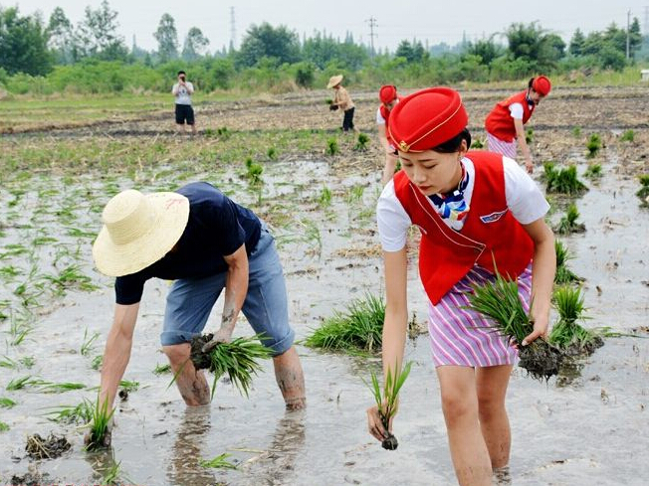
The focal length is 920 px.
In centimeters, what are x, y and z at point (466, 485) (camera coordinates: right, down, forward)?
(45, 77, 293)

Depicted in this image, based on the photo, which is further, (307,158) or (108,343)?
(307,158)

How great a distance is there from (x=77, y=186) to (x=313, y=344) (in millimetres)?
7807

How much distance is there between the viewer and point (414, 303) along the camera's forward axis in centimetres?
637

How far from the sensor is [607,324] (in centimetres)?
564

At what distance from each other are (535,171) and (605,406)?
8.59 m

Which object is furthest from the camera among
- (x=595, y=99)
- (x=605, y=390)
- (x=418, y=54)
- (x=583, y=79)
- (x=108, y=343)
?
(x=418, y=54)

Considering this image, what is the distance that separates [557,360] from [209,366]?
1.63 meters

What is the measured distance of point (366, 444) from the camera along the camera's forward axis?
4.17 meters

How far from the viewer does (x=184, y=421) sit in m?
4.51

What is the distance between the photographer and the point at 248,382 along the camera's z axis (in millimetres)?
4171

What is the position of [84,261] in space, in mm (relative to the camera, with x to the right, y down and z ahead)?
(-2064, 162, 7913)

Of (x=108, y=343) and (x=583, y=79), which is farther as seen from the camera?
(x=583, y=79)

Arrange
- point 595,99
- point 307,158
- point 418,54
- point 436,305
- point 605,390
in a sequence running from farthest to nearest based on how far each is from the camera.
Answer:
point 418,54
point 595,99
point 307,158
point 605,390
point 436,305

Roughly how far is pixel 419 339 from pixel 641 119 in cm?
1537

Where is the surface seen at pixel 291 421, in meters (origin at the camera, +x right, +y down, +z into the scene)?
(-0.16, 0.87, 4.48)

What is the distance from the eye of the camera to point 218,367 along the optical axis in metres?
4.03

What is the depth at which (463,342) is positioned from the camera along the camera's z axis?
10.0 ft

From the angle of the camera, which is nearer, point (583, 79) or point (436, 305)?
point (436, 305)

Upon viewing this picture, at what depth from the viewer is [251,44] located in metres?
75.3

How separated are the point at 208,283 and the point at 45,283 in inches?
134

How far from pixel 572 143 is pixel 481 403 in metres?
13.0

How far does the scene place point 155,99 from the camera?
120 feet
